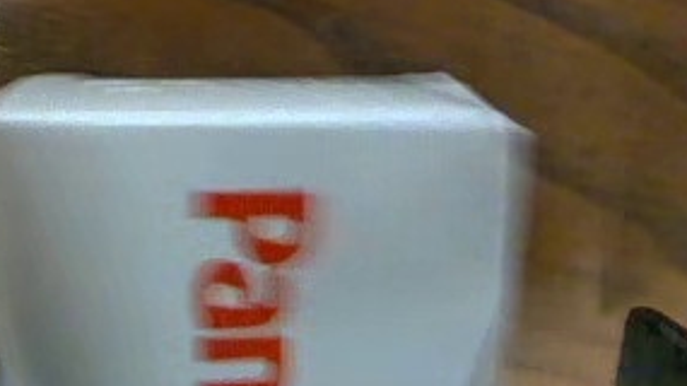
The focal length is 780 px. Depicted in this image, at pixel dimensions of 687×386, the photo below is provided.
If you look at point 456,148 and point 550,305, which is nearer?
point 456,148

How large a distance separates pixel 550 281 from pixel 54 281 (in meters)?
0.064

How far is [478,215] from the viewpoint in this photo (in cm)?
8.3

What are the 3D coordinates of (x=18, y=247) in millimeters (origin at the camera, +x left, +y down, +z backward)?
(31, 5, -74)

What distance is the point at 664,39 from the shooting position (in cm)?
10.0

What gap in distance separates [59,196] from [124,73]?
2.3 centimetres

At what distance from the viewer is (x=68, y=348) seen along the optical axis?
0.077 metres

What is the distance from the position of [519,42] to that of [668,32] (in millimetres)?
20

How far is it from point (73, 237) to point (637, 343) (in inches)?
2.51

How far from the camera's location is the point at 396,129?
78mm

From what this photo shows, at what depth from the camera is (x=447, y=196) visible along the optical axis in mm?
81

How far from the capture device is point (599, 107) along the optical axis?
3.98 inches

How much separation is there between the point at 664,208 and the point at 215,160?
0.210 ft

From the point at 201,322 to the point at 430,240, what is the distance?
0.025m

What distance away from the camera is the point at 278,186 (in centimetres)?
7.7

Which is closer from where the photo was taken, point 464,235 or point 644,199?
point 464,235

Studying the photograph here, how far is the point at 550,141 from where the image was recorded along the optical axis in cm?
10.1

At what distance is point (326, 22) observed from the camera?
9.2 cm

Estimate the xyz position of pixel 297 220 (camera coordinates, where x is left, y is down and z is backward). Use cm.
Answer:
(0.5, 0.3, -7.8)

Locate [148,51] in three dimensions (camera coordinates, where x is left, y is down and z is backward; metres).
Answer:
(0.023, -0.017, -0.090)

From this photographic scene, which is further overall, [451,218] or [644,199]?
[644,199]
